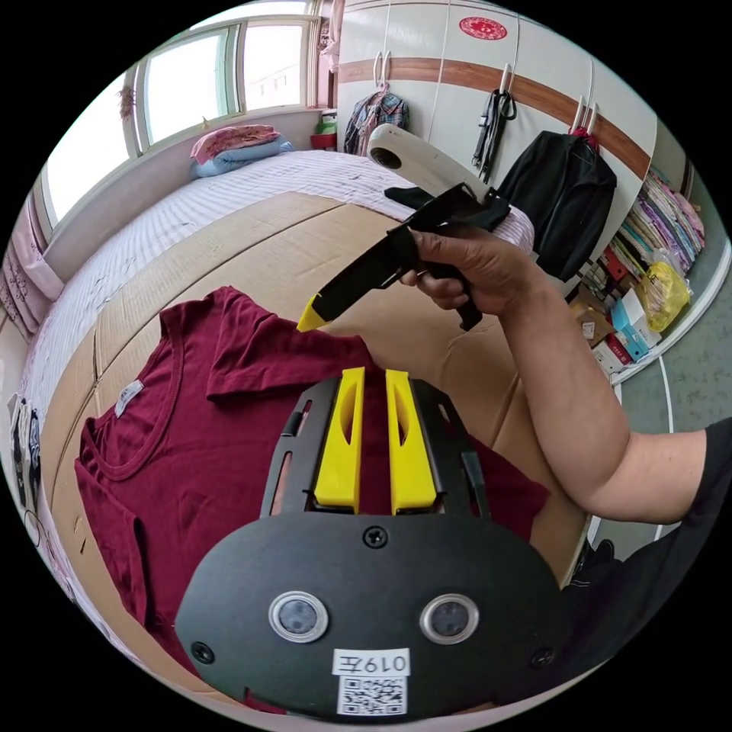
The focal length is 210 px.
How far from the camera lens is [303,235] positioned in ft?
2.118

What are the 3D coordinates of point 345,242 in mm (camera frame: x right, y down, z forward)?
(-83, -421, 626)

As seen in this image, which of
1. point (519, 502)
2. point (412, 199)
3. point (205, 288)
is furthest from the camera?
point (412, 199)

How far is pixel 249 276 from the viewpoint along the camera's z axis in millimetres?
537

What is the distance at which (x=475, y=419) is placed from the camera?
39.2cm

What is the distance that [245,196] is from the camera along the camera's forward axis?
988 millimetres

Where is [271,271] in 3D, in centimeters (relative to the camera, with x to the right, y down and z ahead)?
(-29.0, -29.5, 55.0)

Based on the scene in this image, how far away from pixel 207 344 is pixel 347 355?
1.083ft

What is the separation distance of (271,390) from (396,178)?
159.4 cm

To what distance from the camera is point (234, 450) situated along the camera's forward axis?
1.055ft

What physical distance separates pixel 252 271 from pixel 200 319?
215 millimetres

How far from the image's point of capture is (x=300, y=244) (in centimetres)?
61.8

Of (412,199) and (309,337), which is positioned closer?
(309,337)

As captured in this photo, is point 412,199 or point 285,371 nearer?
point 285,371

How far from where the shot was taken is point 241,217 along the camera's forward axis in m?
0.733

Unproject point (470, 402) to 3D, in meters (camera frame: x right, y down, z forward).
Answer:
(0.203, 0.061, 0.407)

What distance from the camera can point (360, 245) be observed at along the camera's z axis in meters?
0.622

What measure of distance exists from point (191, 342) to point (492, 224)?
4.189 ft

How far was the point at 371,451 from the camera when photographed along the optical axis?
0.348 m

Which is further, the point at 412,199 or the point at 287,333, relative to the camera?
the point at 412,199

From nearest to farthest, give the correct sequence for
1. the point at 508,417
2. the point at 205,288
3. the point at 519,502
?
the point at 519,502 < the point at 508,417 < the point at 205,288

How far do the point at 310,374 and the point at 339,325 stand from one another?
5.37 inches

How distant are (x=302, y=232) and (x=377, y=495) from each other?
815 millimetres
